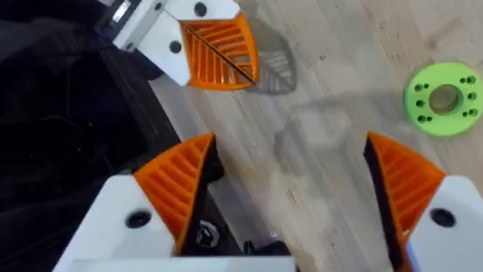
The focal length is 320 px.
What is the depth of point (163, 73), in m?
0.465
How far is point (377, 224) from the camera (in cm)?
44.1
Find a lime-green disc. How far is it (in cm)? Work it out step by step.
Pixel: (447, 80)
Edge pixels: (445, 63), (445, 135)
Size in the image = 135 − 63 = 72 px
Actual size ≈ 8.5 cm
Depth = focal length × actual size ÷ size in the image = 320 × 8.5 ÷ 72 = 37.8 cm
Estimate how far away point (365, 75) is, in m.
0.411
